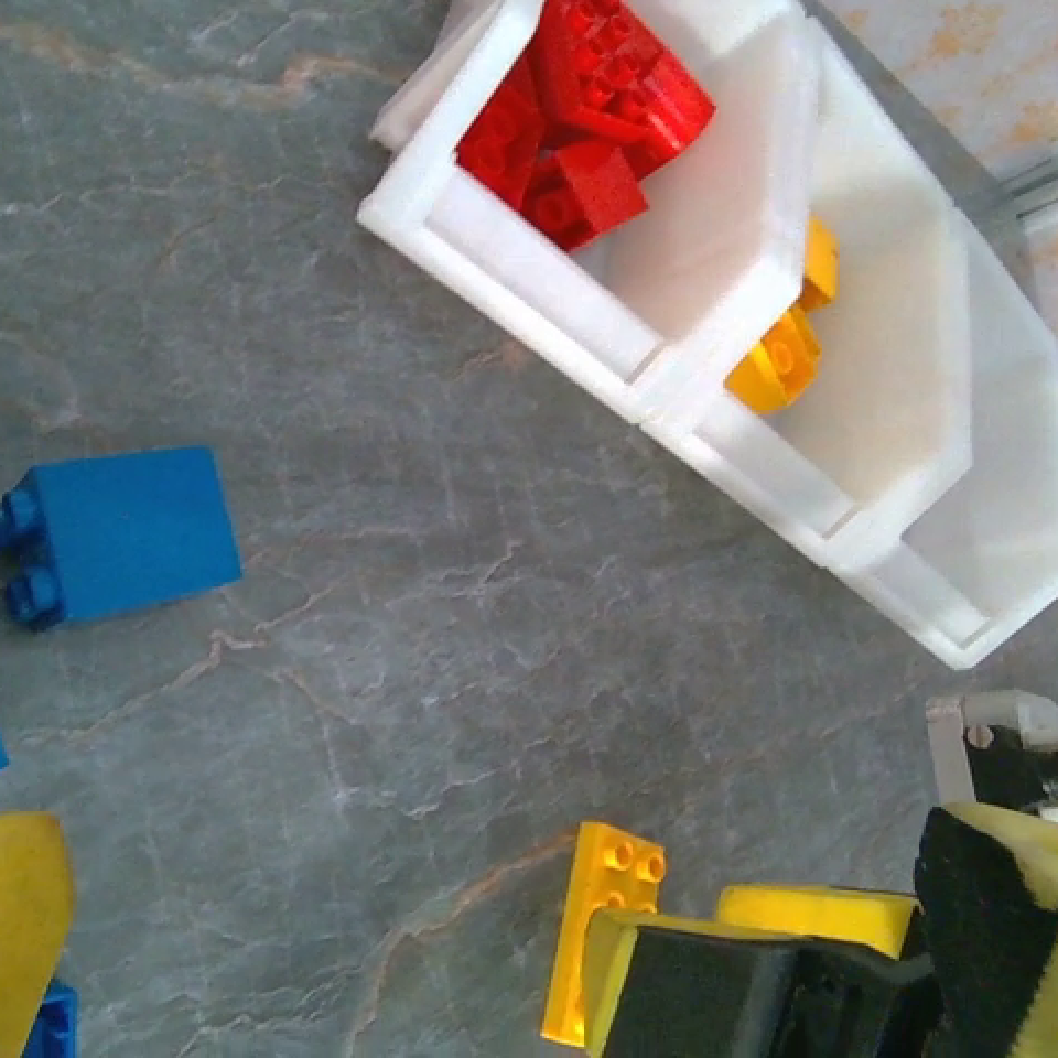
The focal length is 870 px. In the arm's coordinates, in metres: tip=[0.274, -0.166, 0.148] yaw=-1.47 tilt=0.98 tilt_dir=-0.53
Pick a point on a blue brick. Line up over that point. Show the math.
Blue brick: at (115, 530)
Where the gripper would land: (93, 820)
Gap right in the picture ~ -0.012 m (measured parallel to the ground, though from here the point appears right of the landing spot)
Gap up in the picture ~ 0.059 m
Picture right, in the arm's axes = (cos(yaw), sin(yaw)) = (cos(-1.47), sin(-1.47)) = (0.101, -0.995)
Picture up, in the arm's axes = (-sin(yaw), cos(yaw)) = (0.995, 0.101)
Move = gap right * picture right + gap up * picture up = -0.012 * (0.101, -0.995) + 0.059 * (0.995, 0.101) = (0.057, 0.018) m
Target = tip + move = (0.274, -0.166) + (0.057, 0.018) = (0.331, -0.148) m
Distance to move = sqrt(0.057**2 + 0.018**2) = 0.060 m
Lined up to begin with (within 0.02 m)? 0.060 >= 0.02, so no
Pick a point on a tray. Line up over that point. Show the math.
Tray: at (691, 247)
Where the gripper would land: (93, 820)
Gap right in the picture ~ 0.167 m
Gap up in the picture ~ 0.191 m
Picture right, in the arm's axes = (cos(yaw), sin(yaw)) = (cos(-1.47), sin(-1.47)) = (0.101, -0.995)
Picture up, in the arm's axes = (-sin(yaw), cos(yaw)) = (0.995, 0.101)
Move = gap right * picture right + gap up * picture up = 0.167 * (0.101, -0.995) + 0.191 * (0.995, 0.101) = (0.207, -0.147) m
Target = tip + move = (0.274, -0.166) + (0.207, -0.147) = (0.481, -0.313) m
Distance to move = sqrt(0.207**2 + (-0.147)**2) = 0.254 m
Lined up to begin with (within 0.02 m)? 0.254 >= 0.02, so no
